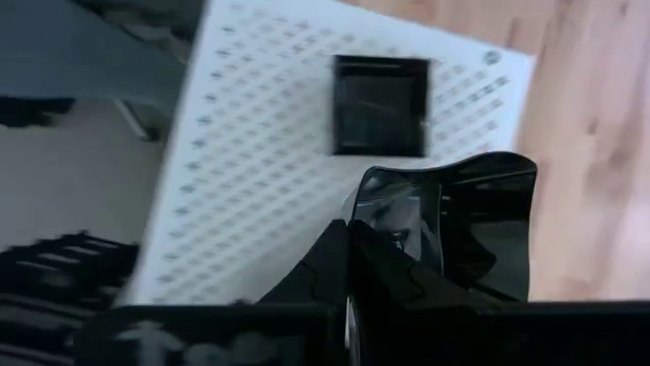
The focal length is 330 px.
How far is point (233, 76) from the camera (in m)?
0.225
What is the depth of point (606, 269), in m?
0.391
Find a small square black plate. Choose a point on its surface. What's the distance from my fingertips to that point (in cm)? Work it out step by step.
Where the fingertips would meet: pixel (355, 237), depth ≈ 10.9 cm
Small square black plate: pixel (380, 82), depth ≈ 21.6 cm
Ahead = object depth - fingertip depth = 21.6 - 10.9 = 10.7 cm
Right of the fingertips ≈ 2.7 cm
Down from the fingertips ≈ -8.3 cm
Straight-line distance = √(ahead² + right² + down²) = √(10.7² + 2.7² + (-8.3)²) = 13.8 cm
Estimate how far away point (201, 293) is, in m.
0.226
